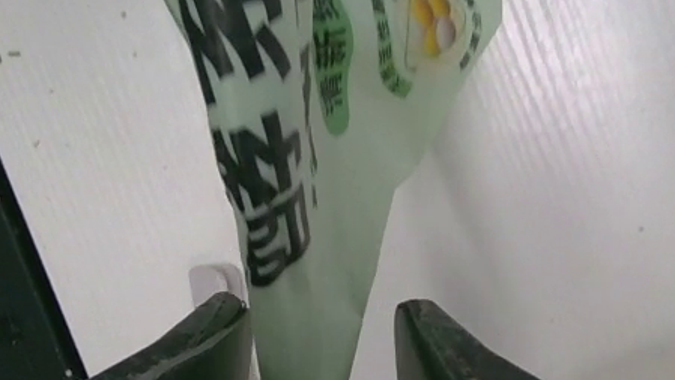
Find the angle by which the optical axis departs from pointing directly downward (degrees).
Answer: 13 degrees
